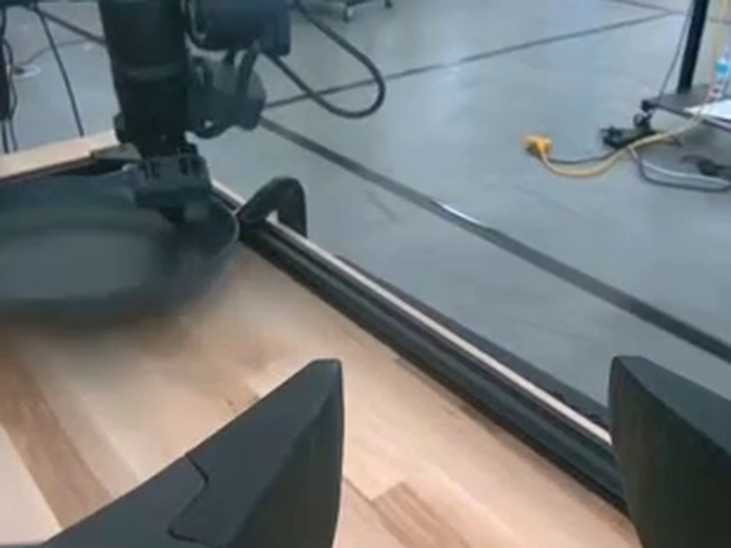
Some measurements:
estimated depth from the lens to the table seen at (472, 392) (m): 0.466
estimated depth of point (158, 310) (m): 0.557
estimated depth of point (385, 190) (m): 2.844
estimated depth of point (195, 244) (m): 0.612
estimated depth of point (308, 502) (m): 0.081
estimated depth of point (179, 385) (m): 0.488
